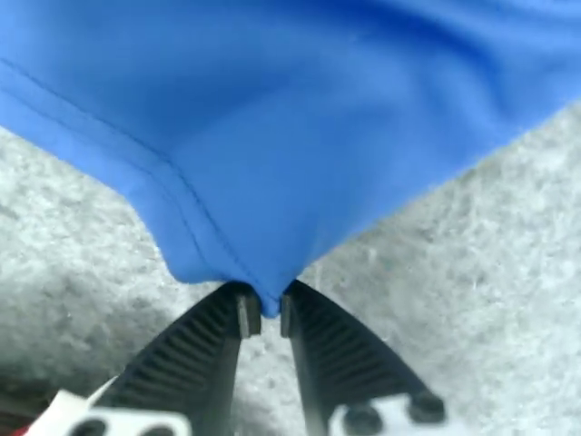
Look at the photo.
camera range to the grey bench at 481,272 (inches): 6.6
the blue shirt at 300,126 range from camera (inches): 4.9
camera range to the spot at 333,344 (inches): 3.9
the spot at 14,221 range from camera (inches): 5.7
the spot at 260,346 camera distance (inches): 7.1
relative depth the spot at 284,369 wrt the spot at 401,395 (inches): 4.3
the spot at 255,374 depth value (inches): 7.4
